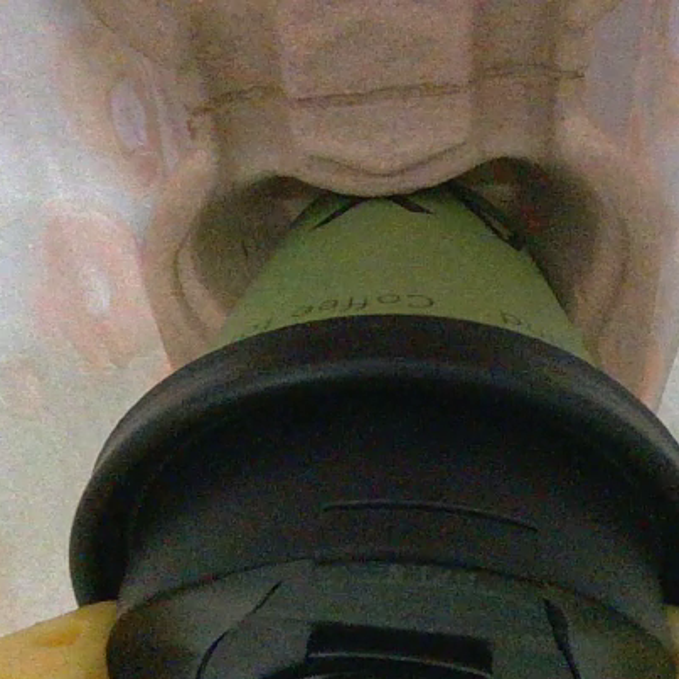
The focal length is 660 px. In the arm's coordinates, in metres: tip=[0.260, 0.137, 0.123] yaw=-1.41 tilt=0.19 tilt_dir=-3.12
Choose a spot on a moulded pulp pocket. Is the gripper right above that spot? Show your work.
Moulded pulp pocket: pixel (386, 152)
Spot straight below the gripper: (392, 641)
Offset right in the picture: about -0.004 m
Offset up in the picture: about 0.046 m
Picture right, in the arm's axes = (cos(yaw), sin(yaw)) = (cos(-1.41), sin(-1.41)) = (0.160, -0.987)
Picture up, in the arm's axes = (-sin(yaw), cos(yaw)) = (0.987, 0.160)
Move = offset right * picture right + offset up * picture up = -0.004 * (0.160, -0.987) + 0.046 * (0.987, 0.160) = (0.045, 0.011) m
Goal = tip + move = (0.260, 0.137) + (0.045, 0.011) = (0.305, 0.148) m
Length of the move = sqrt(0.045^2 + 0.011^2) = 0.046 m
Lined up (within 0.02 m)? 0.046 >= 0.02, so no
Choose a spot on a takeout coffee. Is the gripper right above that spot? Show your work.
Takeout coffee: pixel (395, 506)
Spot straight below the gripper: (392, 641)
Offset right in the picture: about 0.000 m
Offset up in the picture: about 0.038 m
Picture right, in the arm's axes = (cos(yaw), sin(yaw)) = (cos(-1.41), sin(-1.41)) = (0.160, -0.987)
Picture up, in the arm's axes = (-sin(yaw), cos(yaw)) = (0.987, 0.160)
Move = offset right * picture right + offset up * picture up = 0.000 * (0.160, -0.987) + 0.038 * (0.987, 0.160) = (0.038, 0.006) m
Goal = tip + move = (0.260, 0.137) + (0.038, 0.006) = (0.298, 0.143) m
Length of the move = sqrt(0.038^2 + 0.006^2) = 0.038 m
Lined up (within 0.02 m)? 0.038 >= 0.02, so no
